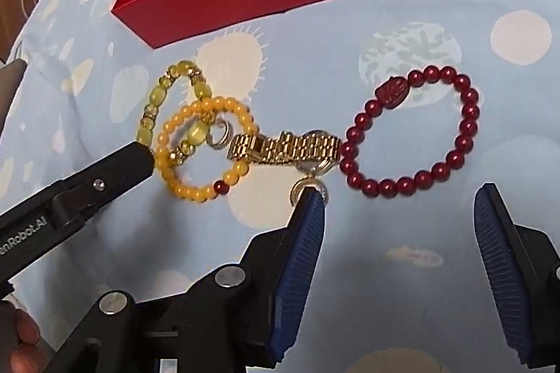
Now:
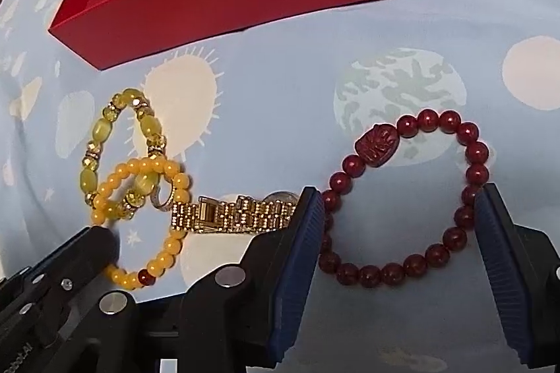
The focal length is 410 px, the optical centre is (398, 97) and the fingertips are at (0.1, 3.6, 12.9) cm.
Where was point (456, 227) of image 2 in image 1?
[456, 150]
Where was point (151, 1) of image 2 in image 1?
out of view
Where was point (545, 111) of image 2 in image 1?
[523, 65]
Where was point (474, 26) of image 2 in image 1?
[470, 4]
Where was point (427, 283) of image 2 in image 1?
[432, 192]
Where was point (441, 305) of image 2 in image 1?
[442, 211]
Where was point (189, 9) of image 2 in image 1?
out of view
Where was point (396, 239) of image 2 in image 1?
[408, 159]
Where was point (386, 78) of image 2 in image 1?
[400, 44]
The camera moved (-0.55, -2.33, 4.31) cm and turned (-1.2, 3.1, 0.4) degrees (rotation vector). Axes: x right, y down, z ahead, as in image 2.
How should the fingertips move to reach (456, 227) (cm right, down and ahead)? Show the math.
In image 1: (456, 150)
Lens distortion: small
Corrected for the turn = (456, 150) rotated by (1.2, -3.1, -0.4) degrees = (434, 141)
Disparity in y = 141 - 227 = -86 px
Pixels from centre = 141 - 97 = 44 px
Depth = (focal length * move down - pixels from centre * move ahead) / disparity = (410 * (-2.33) - 44 * 4.31) / (-86) = (-955.3 - 189.64) / (-86) = -1144.94 / (-86) = 13.3 cm
Right of the camera ≈ 2.0 cm
Down from the camera ≈ 4.4 cm
Offset = (right, down, depth) - fingertips = (2.0, 4.4, 13.3) - (0.1, 3.6, 12.9) = (1.9, 0.8, 0.4) cm
Is that point where the fingertips would close? yes
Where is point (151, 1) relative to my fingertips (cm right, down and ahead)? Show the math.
In image 1: out of view, so can't triangulate
Depth by eye ≈ 16.8 cm
Right of the camera ≈ -11.9 cm
Down from the camera ≈ -4.7 cm
Offset = (right, down, depth) - fingertips = (-11.9, -4.7, 16.8) - (0.1, 3.6, 12.9) = (-12.0, -8.3, 3.9) cm
Is that point where the fingertips would close? no
